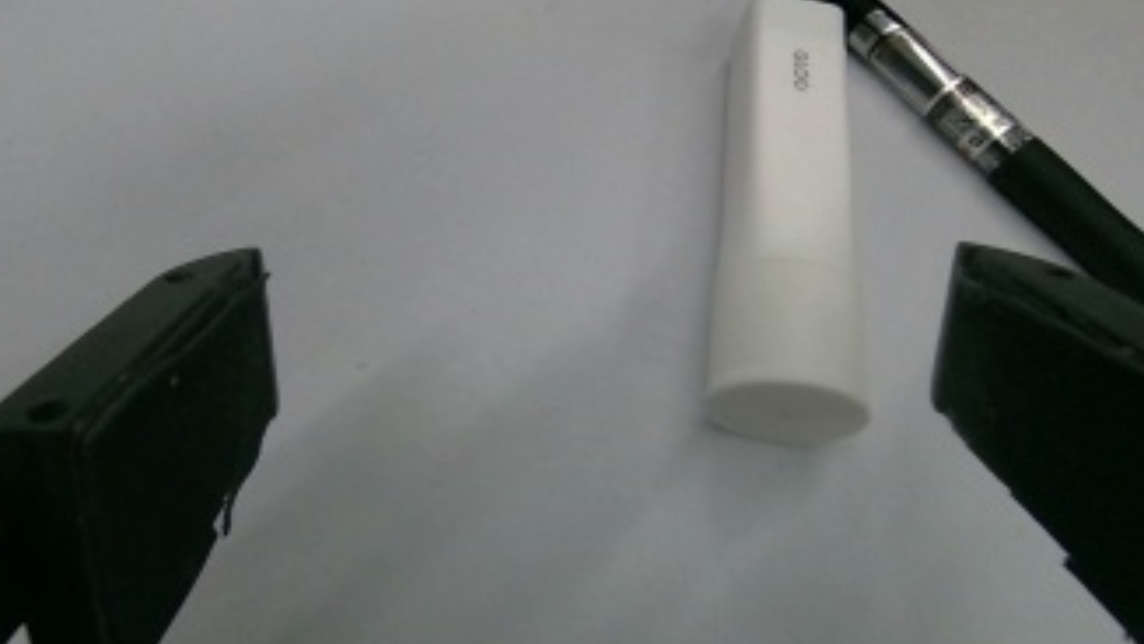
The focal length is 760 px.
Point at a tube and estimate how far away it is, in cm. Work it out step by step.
Location: (788, 236)
Endpoints: (722, 220), (851, 220)
Span in the image = 851 - 722 = 129 px
True span ≈ 2.1 cm
Distance from the camera = focal length * true span / span in the image = 760 * 2.1 / 129 = 12.4 cm
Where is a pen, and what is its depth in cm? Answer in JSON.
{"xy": [991, 131], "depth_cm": 15.9}
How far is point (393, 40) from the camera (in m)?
0.17
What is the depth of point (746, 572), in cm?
11.8
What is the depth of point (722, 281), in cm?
12.9
